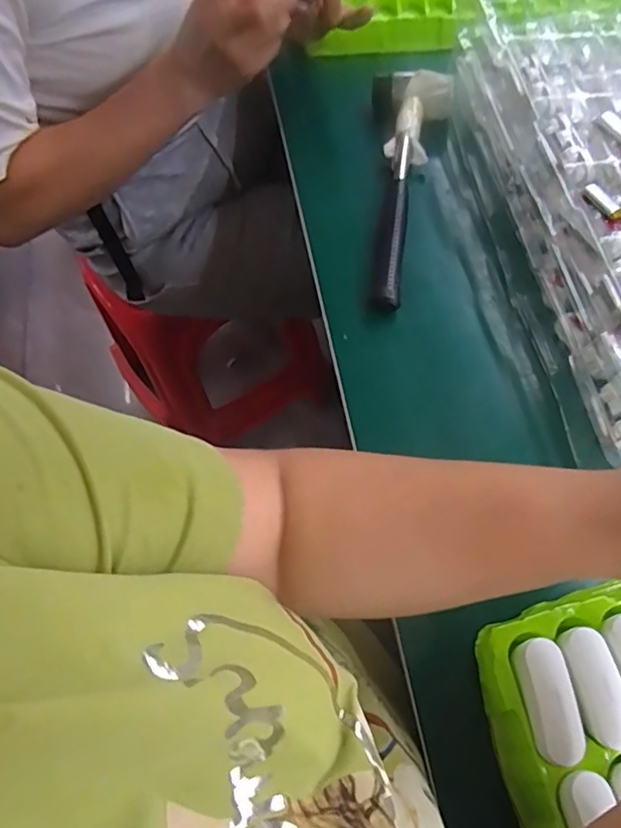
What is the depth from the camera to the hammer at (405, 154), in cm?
51.0
